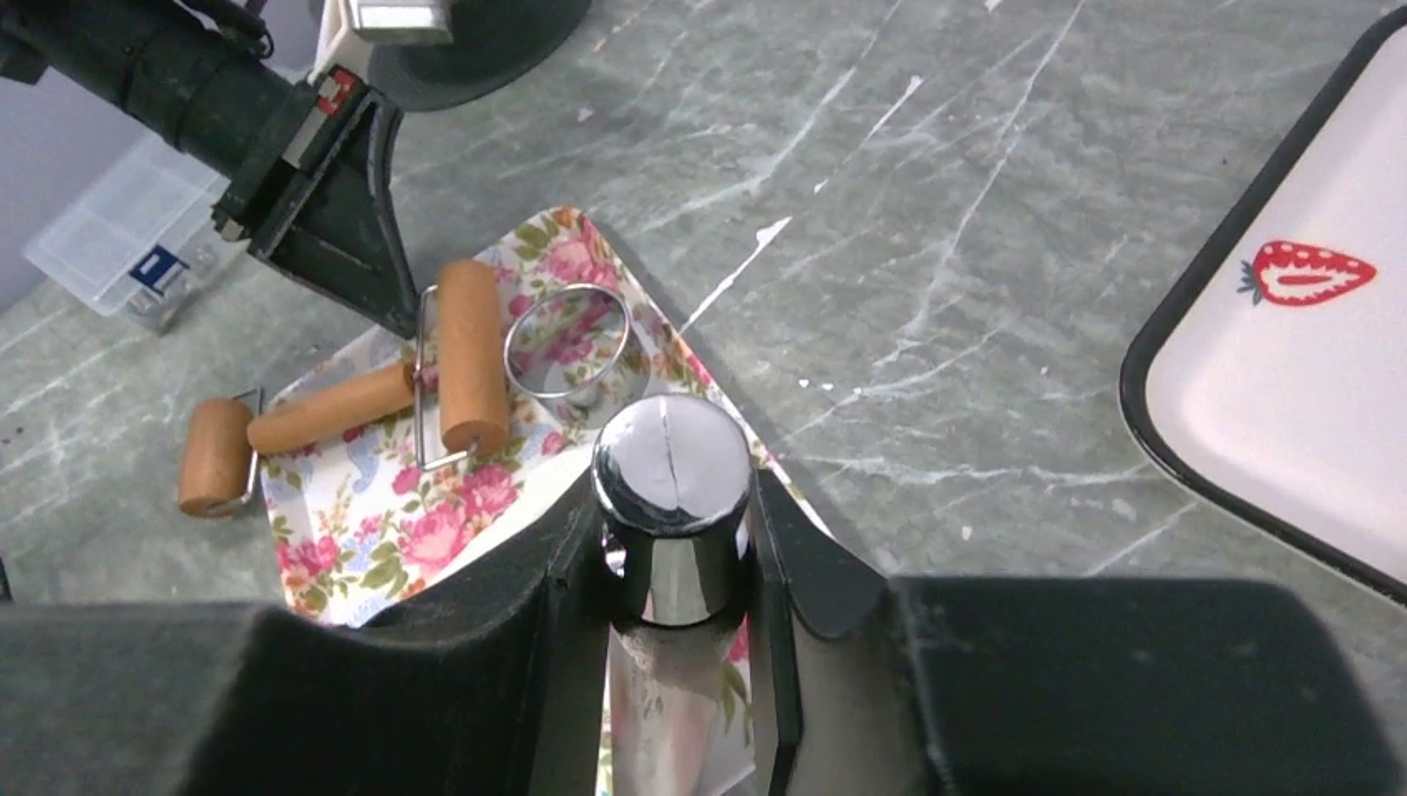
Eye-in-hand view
Planning a pinch grasp on the chrome knob at (x=671, y=460): how wide is it?
Options: 4.2 centimeters | 1.9 centimeters
1.9 centimeters
When you look at this photo, can you tell me which of the two, the chrome knob at (x=671, y=460) or the wooden rolling pin at (x=369, y=397), is positioned farther away from the camera that took it?
Options: the chrome knob | the wooden rolling pin
the wooden rolling pin
